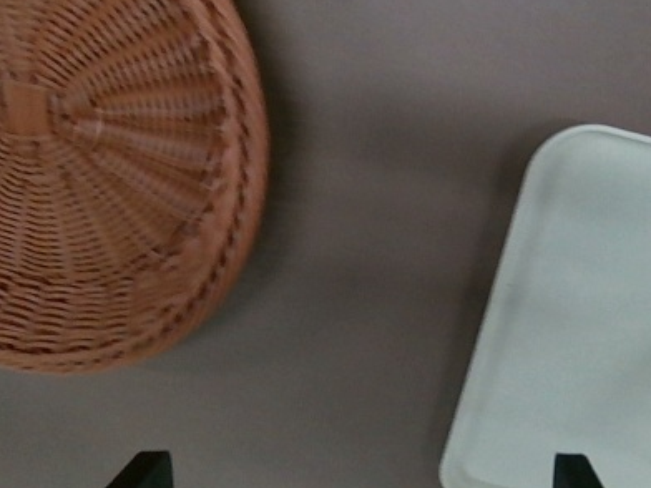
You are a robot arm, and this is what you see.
* **the basket at (40, 122) camera depth (m):** 0.36
* **TCP lateral offset to the basket at (40, 122) (m; count right as positive):** -0.20
* **Tool tip up/down in camera frame to the basket at (40, 122):** up
